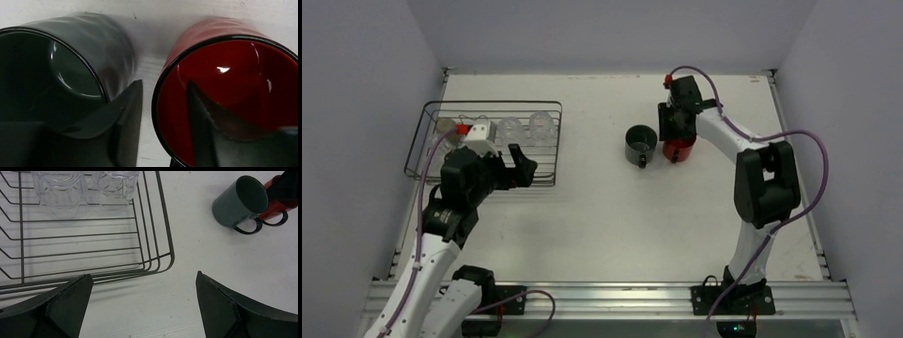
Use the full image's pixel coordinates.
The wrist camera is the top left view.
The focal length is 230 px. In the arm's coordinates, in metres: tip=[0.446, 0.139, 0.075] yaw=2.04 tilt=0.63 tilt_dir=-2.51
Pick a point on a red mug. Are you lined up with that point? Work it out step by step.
Red mug: at (238, 93)
Going straight down, the gripper lands at: (163, 77)
Error right in the image ≈ 0.058 m
Error up in the image ≈ -0.030 m
Image right, in the arm's axes = (cos(yaw), sin(yaw)) = (cos(2.04), sin(2.04)) = (-0.452, 0.892)
Image up, in the arm's axes = (-sin(yaw), cos(yaw)) = (-0.892, -0.452)
Move = error right × image right + error up × image up = 0.058 × (-0.452, 0.892) + (-0.030) × (-0.892, -0.452) = (0.001, 0.065) m
Goal = tip + move = (0.446, 0.139) + (0.001, 0.065) = (0.447, 0.204) m
Length of the move = √(0.001² + 0.065²) = 0.065 m
Lined up (within 0.02 m)? 0.065 ≥ 0.02, so no
